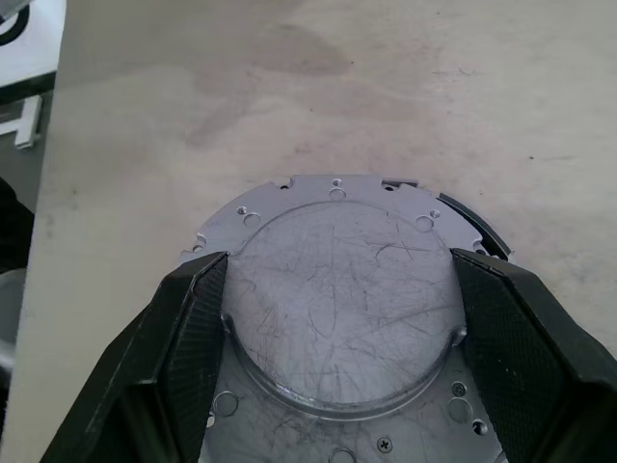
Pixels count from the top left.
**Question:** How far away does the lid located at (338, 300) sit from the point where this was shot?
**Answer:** Looking through the camera, the lid located at (338, 300) is about 9.4 centimeters away.

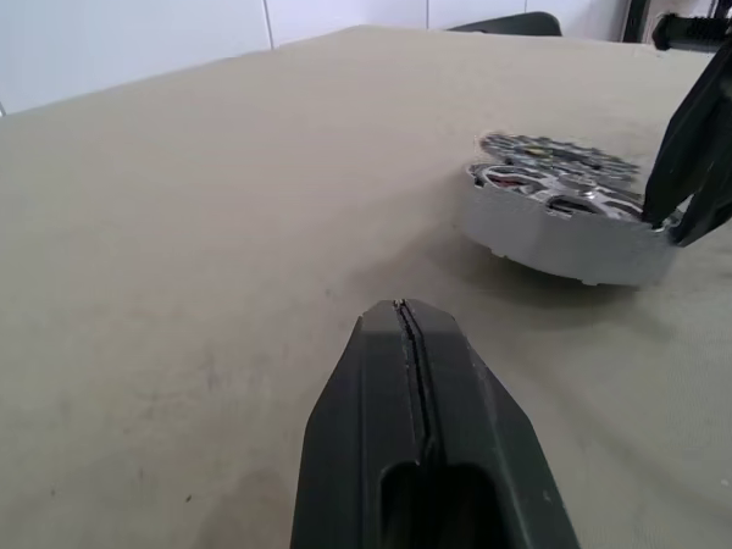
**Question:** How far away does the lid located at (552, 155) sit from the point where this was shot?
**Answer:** Looking through the camera, the lid located at (552, 155) is about 26.0 centimeters away.

